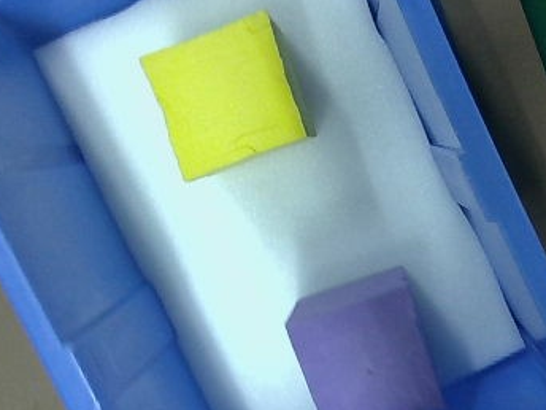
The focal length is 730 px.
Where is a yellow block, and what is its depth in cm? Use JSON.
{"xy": [221, 86], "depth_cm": 33.1}
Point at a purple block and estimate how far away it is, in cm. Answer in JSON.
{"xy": [354, 332], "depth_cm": 33.6}
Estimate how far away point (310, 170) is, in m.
0.39
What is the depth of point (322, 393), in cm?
33.9
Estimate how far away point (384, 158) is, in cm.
39.0
